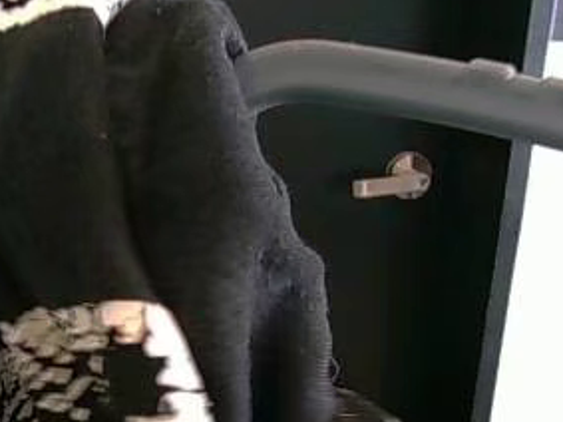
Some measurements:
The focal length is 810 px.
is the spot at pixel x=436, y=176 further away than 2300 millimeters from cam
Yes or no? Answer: No
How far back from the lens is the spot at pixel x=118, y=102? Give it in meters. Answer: 0.092 meters
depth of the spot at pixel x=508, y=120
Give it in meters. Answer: 0.112 meters
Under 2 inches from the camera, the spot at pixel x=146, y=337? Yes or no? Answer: No
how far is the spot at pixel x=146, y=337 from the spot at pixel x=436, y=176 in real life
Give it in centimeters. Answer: 98.4 centimeters
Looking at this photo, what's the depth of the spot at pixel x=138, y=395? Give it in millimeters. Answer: 77 millimeters
